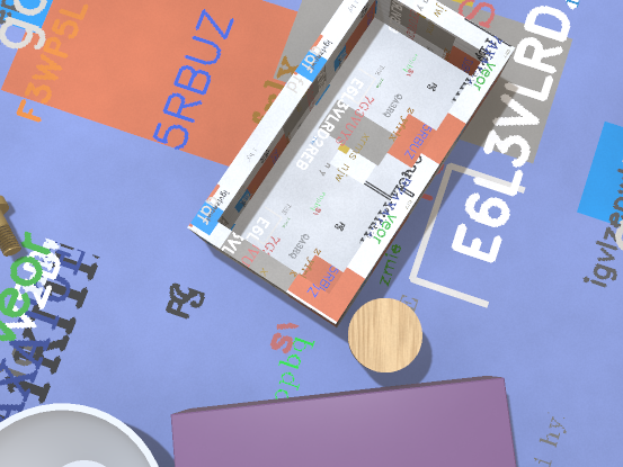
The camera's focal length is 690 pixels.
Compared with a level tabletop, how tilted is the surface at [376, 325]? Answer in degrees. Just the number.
0
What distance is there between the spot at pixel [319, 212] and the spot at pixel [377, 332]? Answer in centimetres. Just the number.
6.3
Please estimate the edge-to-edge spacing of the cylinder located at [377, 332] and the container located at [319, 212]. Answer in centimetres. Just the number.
0.4
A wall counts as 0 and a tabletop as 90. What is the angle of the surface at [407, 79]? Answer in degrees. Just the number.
90
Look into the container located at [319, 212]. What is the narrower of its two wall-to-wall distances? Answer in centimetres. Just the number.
5.3
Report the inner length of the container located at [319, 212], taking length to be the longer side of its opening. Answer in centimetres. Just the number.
11.8
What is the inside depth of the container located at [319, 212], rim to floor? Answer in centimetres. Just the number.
2.5
